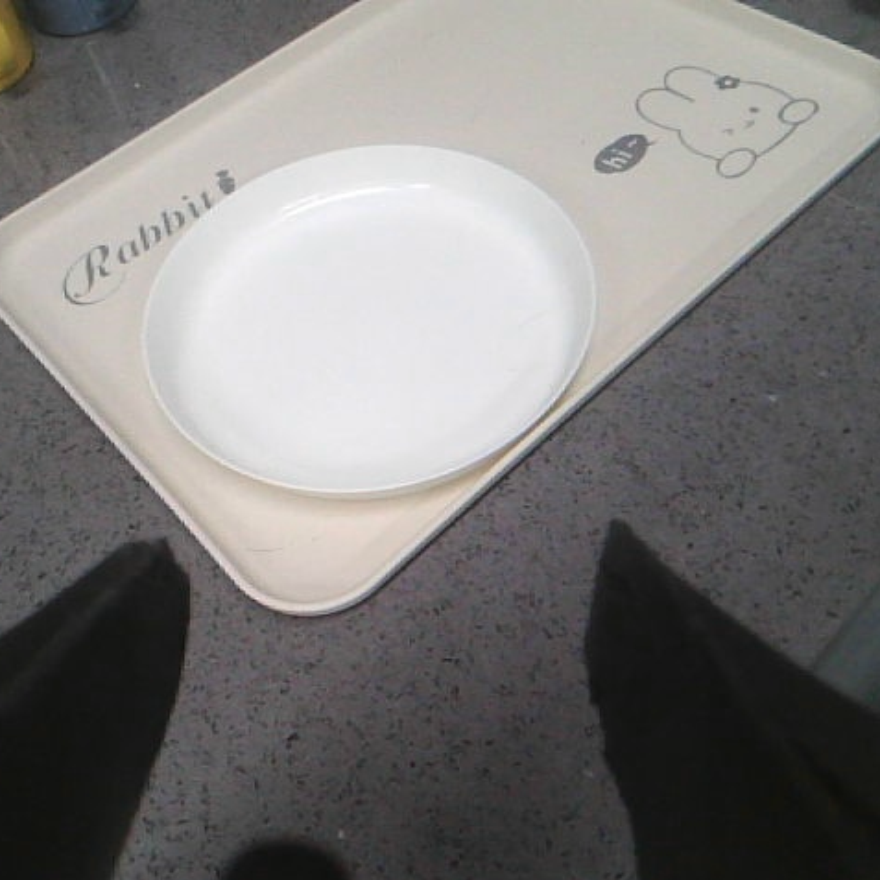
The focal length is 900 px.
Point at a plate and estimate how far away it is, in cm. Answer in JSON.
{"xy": [371, 318], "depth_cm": 38.1}
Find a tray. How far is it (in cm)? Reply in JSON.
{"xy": [683, 124], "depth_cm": 43.1}
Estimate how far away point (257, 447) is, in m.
0.348
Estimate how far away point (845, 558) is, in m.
0.303
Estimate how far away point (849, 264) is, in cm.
37.3
